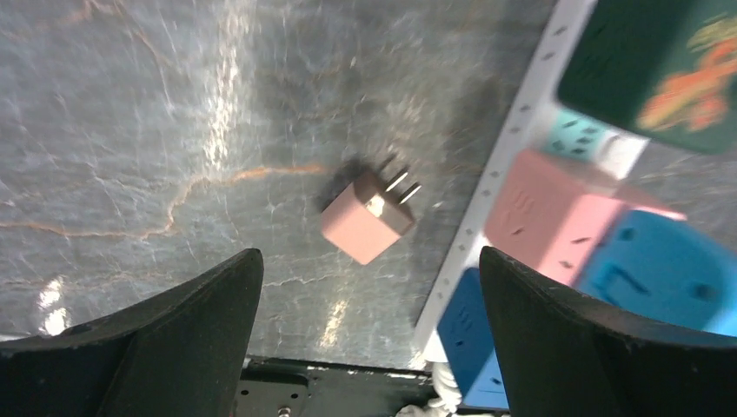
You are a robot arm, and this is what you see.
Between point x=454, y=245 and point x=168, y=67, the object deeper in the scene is point x=454, y=245.
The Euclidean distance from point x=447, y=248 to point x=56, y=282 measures 25.8 cm.
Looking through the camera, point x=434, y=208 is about 25.5 cm away.
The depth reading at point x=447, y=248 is 27.3 cm.
